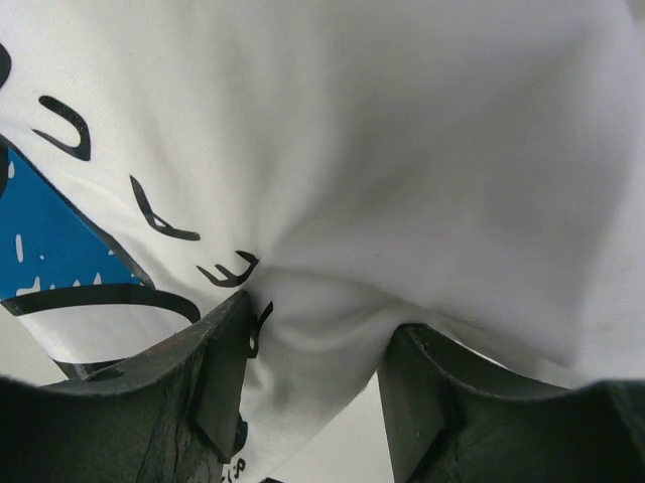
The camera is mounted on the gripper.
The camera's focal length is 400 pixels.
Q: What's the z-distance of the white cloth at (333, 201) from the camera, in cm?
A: 11.3
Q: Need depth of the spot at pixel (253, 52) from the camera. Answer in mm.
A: 98
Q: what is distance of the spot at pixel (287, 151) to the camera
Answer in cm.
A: 10.9
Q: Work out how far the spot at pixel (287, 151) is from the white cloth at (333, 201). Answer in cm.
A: 1.9
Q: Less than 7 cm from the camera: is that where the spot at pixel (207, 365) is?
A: Nope.
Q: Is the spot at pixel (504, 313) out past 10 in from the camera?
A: Nope.
